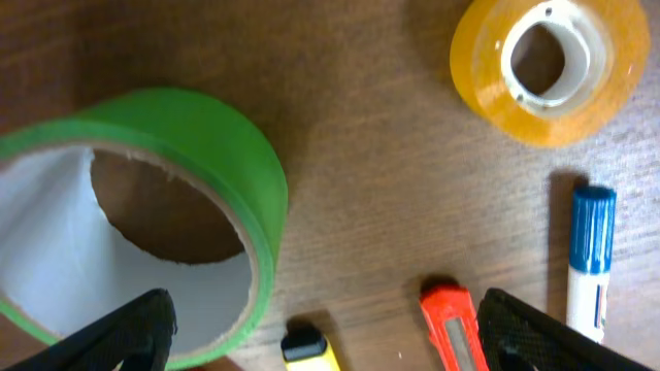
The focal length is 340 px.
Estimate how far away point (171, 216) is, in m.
0.15
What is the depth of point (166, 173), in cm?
13.9
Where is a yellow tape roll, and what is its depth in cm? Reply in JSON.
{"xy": [599, 27], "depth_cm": 10.1}
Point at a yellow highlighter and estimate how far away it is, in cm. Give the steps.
Location: (307, 353)
Edges: (282, 348), (331, 348)
Apparent span = 331 - 282 = 49 px
Physical span ~ 2.5 cm
Distance = focal length * physical span / apparent span = 340 * 2.5 / 49 = 17.3 cm
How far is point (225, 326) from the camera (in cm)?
11.3
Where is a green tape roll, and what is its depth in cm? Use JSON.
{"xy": [168, 125], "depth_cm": 9.0}
